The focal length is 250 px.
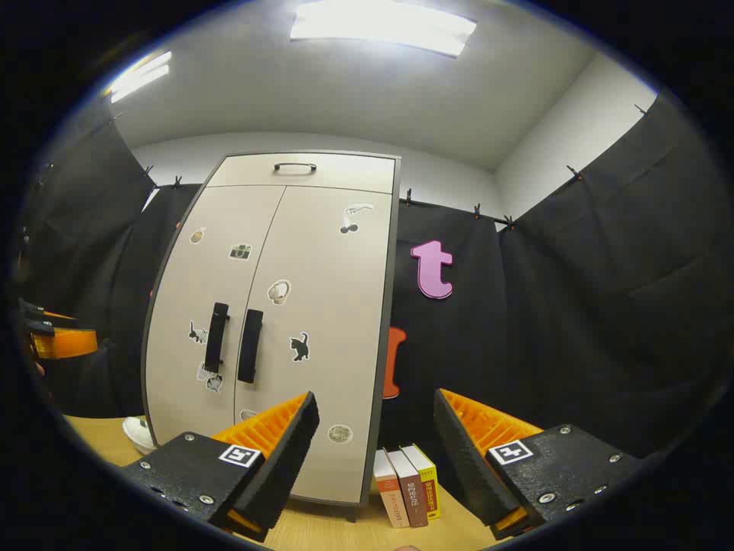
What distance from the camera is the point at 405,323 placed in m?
1.02

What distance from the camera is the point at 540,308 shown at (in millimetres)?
799

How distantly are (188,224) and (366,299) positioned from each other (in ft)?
1.64

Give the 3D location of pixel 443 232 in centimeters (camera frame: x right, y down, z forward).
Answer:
(40.6, -26.2, 123.5)

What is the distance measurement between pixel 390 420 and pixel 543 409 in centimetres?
61.5

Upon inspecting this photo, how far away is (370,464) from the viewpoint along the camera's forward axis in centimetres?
31.8

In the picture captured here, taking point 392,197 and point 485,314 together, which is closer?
point 392,197

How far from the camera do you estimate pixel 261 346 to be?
15.84 inches

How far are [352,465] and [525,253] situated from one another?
3.746ft

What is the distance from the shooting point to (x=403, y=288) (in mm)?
1079

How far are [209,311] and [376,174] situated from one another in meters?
0.53

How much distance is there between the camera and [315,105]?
1954 millimetres

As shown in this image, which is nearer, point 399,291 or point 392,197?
point 392,197

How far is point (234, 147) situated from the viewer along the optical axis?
2118 mm

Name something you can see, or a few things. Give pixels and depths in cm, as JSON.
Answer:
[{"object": "pale double-door shoe cabinet", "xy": [311, 252], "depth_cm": 47.8}]

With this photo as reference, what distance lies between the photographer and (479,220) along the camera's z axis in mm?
1244

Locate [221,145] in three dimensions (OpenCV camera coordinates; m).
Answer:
(-1.710, -1.727, 2.094)

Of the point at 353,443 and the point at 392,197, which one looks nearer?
the point at 353,443
